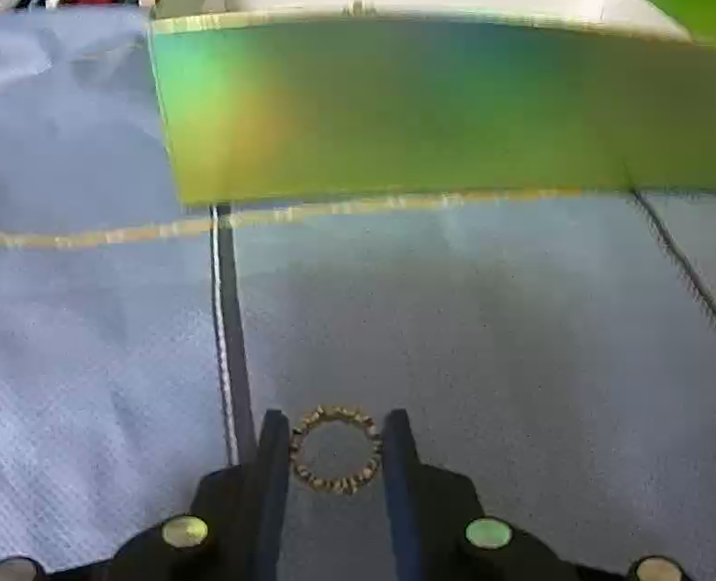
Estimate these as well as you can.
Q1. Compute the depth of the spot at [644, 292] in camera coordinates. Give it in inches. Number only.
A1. 7.2

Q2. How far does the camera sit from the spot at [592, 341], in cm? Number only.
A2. 16.8

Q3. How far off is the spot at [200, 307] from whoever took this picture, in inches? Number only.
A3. 6.7

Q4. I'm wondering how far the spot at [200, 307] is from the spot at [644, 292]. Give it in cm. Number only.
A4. 15.1

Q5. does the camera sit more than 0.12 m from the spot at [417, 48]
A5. Yep

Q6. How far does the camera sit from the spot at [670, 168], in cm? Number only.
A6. 21.0

